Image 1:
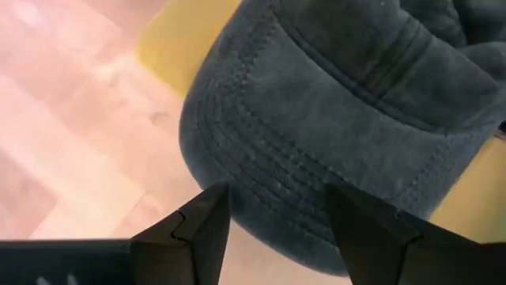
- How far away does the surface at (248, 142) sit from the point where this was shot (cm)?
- 12.3 cm
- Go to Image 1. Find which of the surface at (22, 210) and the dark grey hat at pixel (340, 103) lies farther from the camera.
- the surface at (22, 210)
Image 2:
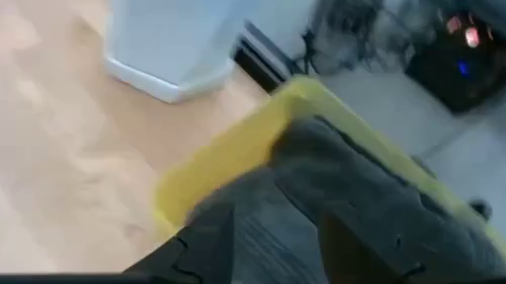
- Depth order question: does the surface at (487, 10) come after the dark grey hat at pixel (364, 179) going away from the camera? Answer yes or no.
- yes
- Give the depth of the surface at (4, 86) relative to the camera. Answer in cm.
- 26.9 cm
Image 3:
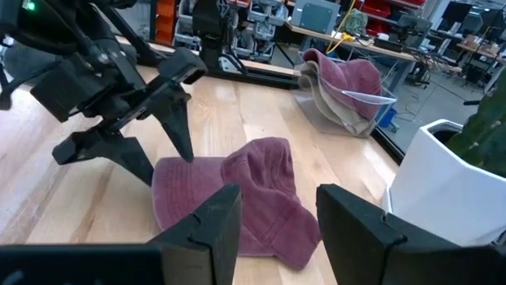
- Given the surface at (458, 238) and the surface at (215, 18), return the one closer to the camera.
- the surface at (458, 238)
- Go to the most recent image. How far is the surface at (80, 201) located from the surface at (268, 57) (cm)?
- 225.2 cm
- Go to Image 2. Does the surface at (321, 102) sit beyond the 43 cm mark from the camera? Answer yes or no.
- no
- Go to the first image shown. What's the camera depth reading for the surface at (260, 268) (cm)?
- 19.9 cm
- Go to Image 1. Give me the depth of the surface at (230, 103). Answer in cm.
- 12.8 cm
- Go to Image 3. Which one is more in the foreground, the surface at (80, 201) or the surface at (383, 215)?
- the surface at (383, 215)
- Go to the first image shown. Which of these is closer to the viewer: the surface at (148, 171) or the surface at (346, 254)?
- the surface at (346, 254)
